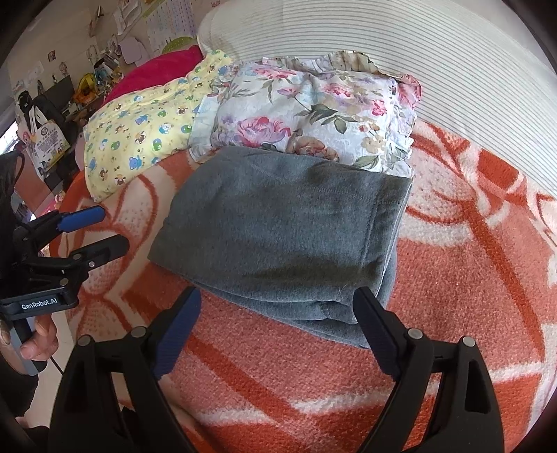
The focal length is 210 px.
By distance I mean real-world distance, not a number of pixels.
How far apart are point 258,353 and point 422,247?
0.776 feet

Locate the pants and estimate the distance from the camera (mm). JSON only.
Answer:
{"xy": [279, 230], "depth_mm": 224}

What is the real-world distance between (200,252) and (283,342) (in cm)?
13.7

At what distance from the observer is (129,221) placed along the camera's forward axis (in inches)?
14.46

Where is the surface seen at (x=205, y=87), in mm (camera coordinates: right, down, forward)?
(-184, -373, 449)

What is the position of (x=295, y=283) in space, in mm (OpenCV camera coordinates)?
(17, 47, 182)

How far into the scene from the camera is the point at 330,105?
0.315 metres

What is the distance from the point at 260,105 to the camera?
0.372 meters

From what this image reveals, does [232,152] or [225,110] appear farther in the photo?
[225,110]

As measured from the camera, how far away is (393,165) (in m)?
0.312

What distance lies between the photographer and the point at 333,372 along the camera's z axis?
175mm

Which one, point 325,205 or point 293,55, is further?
point 293,55

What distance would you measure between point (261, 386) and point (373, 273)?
15.7 centimetres

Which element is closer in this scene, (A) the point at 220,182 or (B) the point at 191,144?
(A) the point at 220,182

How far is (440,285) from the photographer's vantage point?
195 mm

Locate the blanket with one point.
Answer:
(470, 279)

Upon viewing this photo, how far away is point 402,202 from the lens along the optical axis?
185 mm

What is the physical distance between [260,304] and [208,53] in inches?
26.67

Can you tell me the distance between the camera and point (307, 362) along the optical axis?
0.606ft
